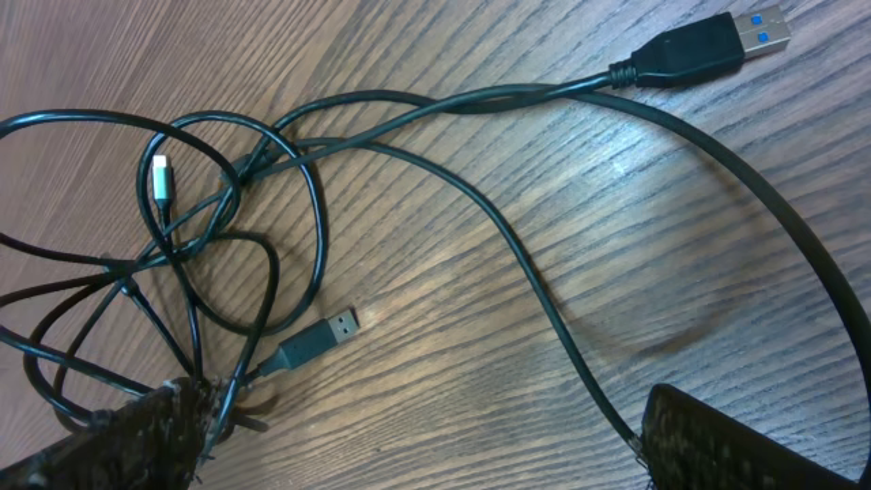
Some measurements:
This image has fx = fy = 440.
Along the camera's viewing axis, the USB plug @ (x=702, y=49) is 133 millimetres out.
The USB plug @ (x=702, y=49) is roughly 17 millimetres across.
